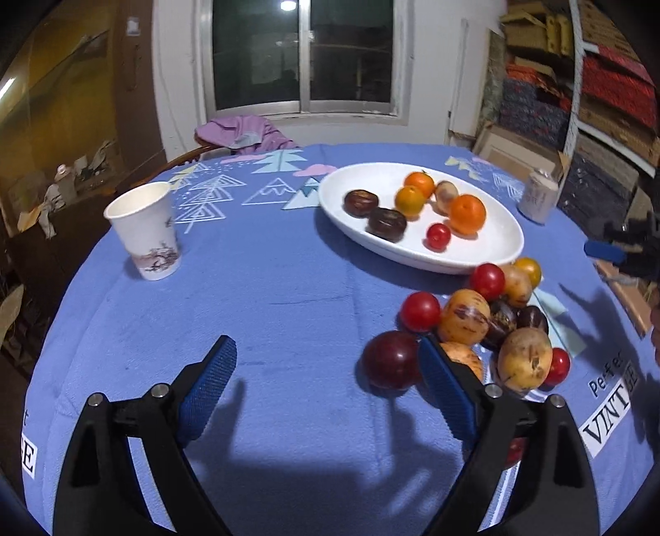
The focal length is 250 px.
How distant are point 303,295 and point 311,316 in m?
0.022

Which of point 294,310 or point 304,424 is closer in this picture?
point 304,424

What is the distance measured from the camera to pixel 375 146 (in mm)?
544

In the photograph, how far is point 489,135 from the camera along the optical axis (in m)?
1.144

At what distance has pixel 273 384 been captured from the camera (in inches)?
5.88

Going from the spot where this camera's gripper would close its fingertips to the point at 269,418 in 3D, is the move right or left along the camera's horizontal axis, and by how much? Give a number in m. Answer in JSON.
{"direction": "left", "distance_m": 0.033}

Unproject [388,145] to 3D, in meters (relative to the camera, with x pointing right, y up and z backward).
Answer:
(0.153, 0.308, -0.554)

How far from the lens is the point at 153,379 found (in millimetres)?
139

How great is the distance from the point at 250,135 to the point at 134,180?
0.528m

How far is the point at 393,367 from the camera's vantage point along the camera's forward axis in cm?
12.7

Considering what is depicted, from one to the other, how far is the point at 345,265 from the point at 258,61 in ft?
4.690

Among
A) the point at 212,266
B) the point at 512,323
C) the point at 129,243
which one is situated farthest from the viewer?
the point at 212,266

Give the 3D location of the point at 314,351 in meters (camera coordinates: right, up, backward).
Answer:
(-0.008, -0.055, -0.169)

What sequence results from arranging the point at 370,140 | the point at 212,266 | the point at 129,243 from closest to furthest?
the point at 129,243
the point at 212,266
the point at 370,140

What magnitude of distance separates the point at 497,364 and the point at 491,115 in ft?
5.803

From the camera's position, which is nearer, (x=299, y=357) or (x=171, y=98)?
(x=299, y=357)

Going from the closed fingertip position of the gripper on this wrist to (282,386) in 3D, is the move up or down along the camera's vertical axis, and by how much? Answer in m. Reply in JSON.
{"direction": "down", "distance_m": 0.038}

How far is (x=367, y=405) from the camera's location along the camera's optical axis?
13.9 cm

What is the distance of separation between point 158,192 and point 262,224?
12.9 centimetres

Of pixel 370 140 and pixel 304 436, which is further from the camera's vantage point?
pixel 370 140

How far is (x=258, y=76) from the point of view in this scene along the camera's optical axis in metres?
1.062

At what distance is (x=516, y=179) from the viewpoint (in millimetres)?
466

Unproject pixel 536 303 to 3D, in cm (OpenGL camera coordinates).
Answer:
(22.0, -3.3, -19.6)

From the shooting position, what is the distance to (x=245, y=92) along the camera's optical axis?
1111 millimetres

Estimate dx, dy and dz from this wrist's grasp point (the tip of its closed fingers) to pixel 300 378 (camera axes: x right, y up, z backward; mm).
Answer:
(-16, -34, -23)

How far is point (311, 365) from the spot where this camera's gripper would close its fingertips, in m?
0.042

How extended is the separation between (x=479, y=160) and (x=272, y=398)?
705mm
